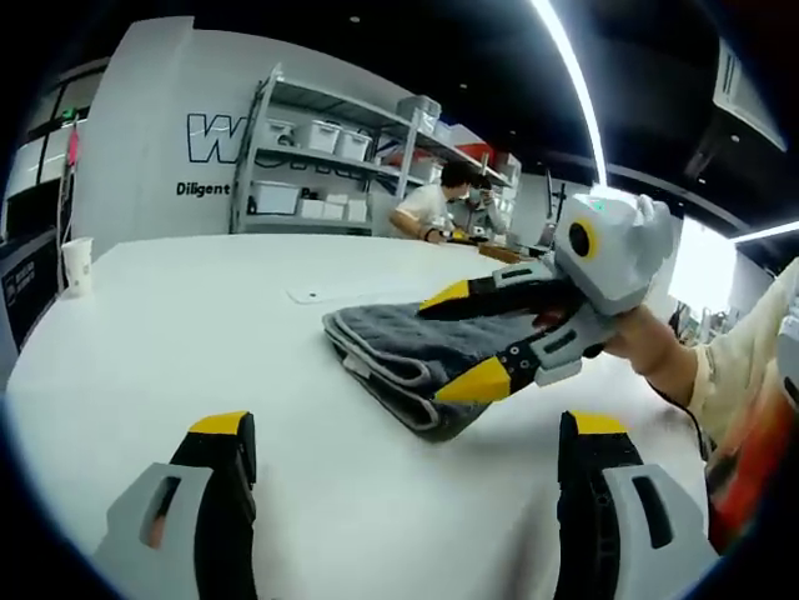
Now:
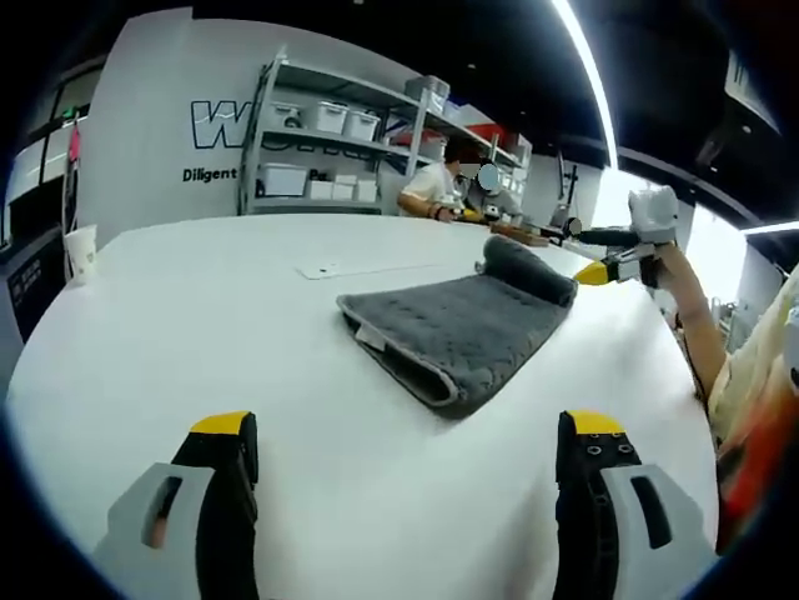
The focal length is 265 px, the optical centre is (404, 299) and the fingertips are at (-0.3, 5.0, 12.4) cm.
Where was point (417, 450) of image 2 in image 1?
[403, 470]
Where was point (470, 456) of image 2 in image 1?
[454, 476]
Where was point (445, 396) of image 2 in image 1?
[427, 421]
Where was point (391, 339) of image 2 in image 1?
[376, 364]
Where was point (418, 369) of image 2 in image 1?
[401, 396]
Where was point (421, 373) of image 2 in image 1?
[404, 399]
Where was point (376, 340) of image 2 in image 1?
[362, 369]
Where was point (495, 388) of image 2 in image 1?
[476, 412]
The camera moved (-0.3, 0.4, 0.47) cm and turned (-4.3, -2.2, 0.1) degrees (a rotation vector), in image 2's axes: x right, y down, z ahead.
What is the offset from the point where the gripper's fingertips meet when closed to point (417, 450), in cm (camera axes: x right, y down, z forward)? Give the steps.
Match in image 1: (403, 470)
Lens distortion: too large to triangulate
Depth ≈ 13.6 cm
Right of the camera ≈ 0.7 cm
Down from the camera ≈ 8.8 cm
From the fingertips = (right, down, depth) - fingertips = (0.7, 8.8, 13.6) - (-0.3, 5.0, 12.4) = (1.0, 3.8, 1.2) cm
Is that point where the fingertips would close? no
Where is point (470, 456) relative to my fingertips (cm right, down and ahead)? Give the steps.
Match in image 1: (454, 476)
Lens distortion: too large to triangulate
Depth ≈ 13.5 cm
Right of the camera ≈ 3.9 cm
Down from the camera ≈ 9.4 cm
From the fingertips = (right, down, depth) - fingertips = (3.9, 9.4, 13.5) - (-0.3, 5.0, 12.4) = (4.2, 4.4, 1.1) cm
Is that point where the fingertips would close? no
